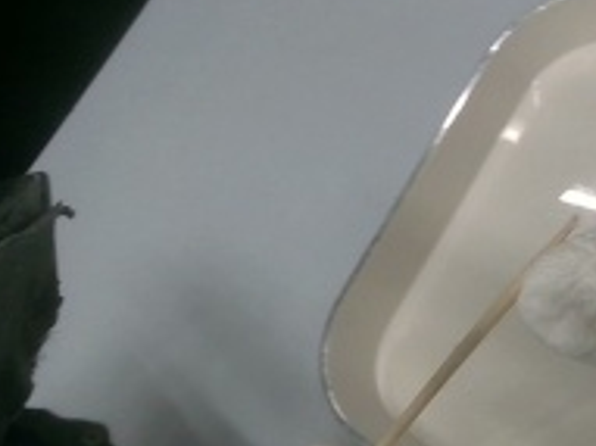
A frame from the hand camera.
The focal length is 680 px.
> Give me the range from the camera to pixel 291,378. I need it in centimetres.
~23.3 cm.
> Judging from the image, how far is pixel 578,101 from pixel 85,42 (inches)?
~36.1 in.
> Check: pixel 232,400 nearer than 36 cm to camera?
Yep.
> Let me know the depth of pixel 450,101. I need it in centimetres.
~24.7 cm.
